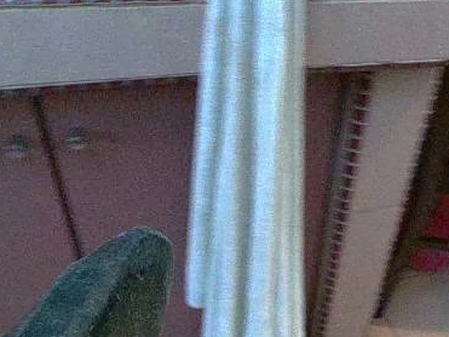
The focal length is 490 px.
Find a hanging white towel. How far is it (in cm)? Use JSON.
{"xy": [249, 178], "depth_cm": 48.4}
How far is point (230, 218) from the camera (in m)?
0.505
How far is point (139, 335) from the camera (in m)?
0.083
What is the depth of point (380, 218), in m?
0.716
